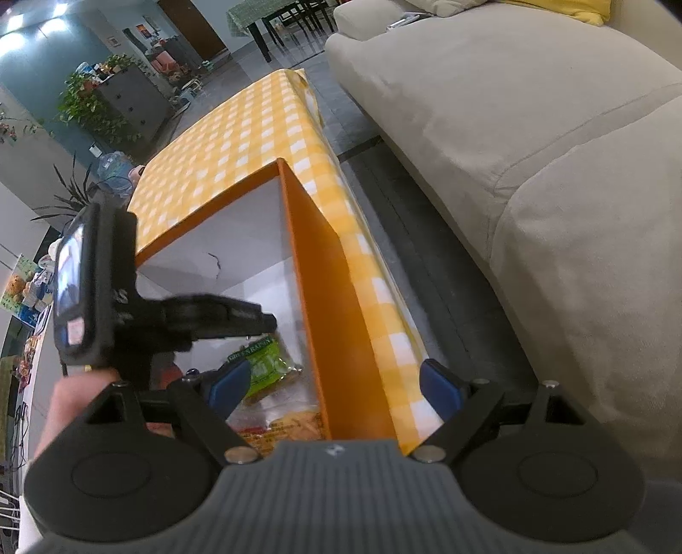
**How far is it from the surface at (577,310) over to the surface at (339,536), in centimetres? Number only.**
32.0

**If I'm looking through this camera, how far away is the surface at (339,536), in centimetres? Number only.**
3.6

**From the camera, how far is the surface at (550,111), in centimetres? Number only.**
30.4

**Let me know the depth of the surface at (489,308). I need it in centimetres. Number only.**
67.5

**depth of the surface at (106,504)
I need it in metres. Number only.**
0.034

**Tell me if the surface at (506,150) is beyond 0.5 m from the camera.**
no

